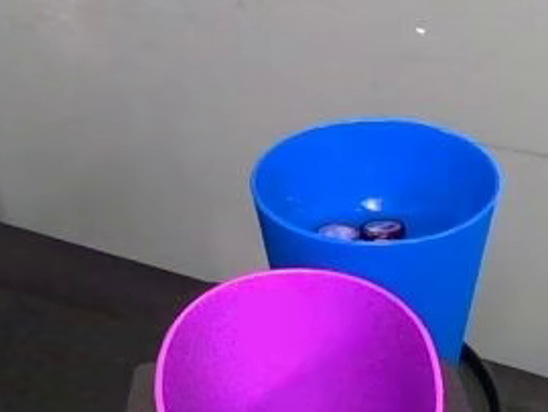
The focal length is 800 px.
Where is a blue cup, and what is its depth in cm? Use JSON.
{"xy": [356, 171], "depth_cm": 24.0}
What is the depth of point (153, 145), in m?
0.830
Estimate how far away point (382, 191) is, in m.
0.242
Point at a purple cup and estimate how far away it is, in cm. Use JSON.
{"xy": [299, 374], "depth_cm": 16.5}
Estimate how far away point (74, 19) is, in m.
0.795
